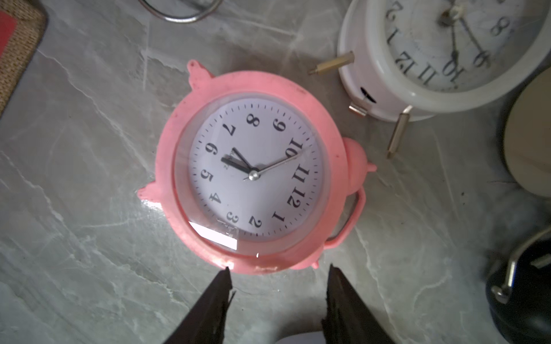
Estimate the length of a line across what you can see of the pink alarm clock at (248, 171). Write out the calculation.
Physical size: about 13.9 cm
Endpoints: (160, 137), (360, 214)
Size in the image = sqrt((360 - 160)^2 + (214 - 137)^2) = 214 px
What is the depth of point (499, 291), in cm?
12.4
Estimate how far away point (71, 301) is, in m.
0.168
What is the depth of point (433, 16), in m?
0.091
